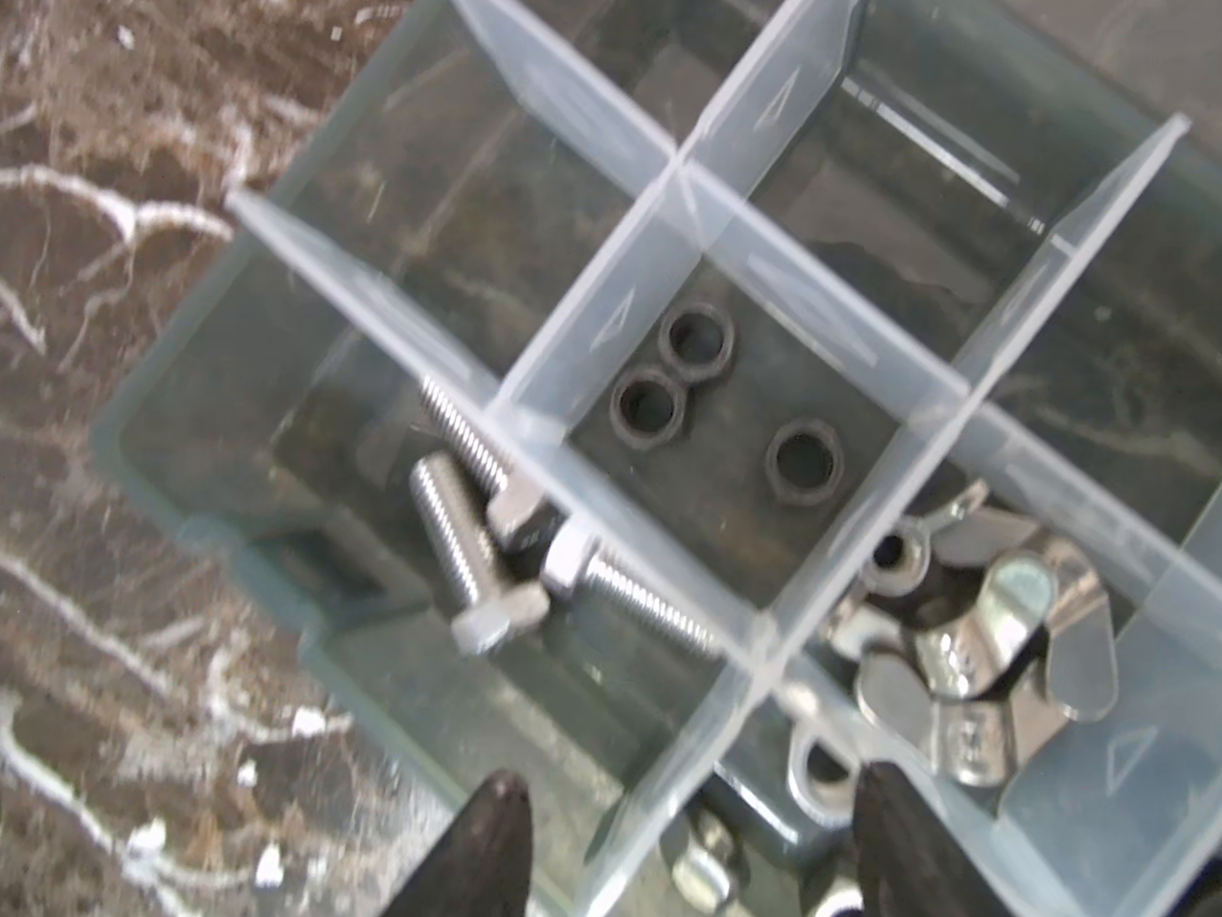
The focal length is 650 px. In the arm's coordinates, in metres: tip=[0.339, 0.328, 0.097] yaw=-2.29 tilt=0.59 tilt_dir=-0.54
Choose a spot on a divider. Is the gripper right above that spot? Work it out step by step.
Divider: at (703, 750)
Going straight down, the gripper lands at: (704, 740)
Error right in the image ≈ 0.000 m
Error up in the image ≈ -0.003 m
Image right, in the arm's axes = (cos(yaw), sin(yaw)) = (cos(-2.29), sin(-2.29)) = (-0.659, -0.752)
Image up, in the arm's axes = (-sin(yaw), cos(yaw)) = (0.752, -0.659)
Move = error right * image right + error up * image up = 0.000 * (-0.659, -0.752) + (-0.003) * (0.752, -0.659) = (-0.002, 0.002) m
Target = tip + move = (0.339, 0.328) + (-0.002, 0.002) = (0.337, 0.330) m
Length of the move = sqrt((-0.002)^2 + 0.002^2) = 0.003 m
Lined up (within 0.02 m)? 0.003 < 0.02, so yes
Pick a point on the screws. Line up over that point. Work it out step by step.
Screws: at (471, 560)
Going straight down, the gripper lands at: (704, 740)
Error right in the image ≈ -0.063 m
Error up in the image ≈ 0.028 m
Image right, in the arm's axes = (cos(yaw), sin(yaw)) = (cos(-2.29), sin(-2.29)) = (-0.659, -0.752)
Image up, in the arm's axes = (-sin(yaw), cos(yaw)) = (0.752, -0.659)
Move = error right * image right + error up * image up = -0.063 * (-0.659, -0.752) + 0.028 * (0.752, -0.659) = (0.063, 0.029) m
Target = tip + move = (0.339, 0.328) + (0.063, 0.029) = (0.402, 0.357) m
Length of the move = sqrt(0.063^2 + 0.029^2) = 0.069 m
Lined up before the move (within 0.02 m)? 0.069 >= 0.02, so no
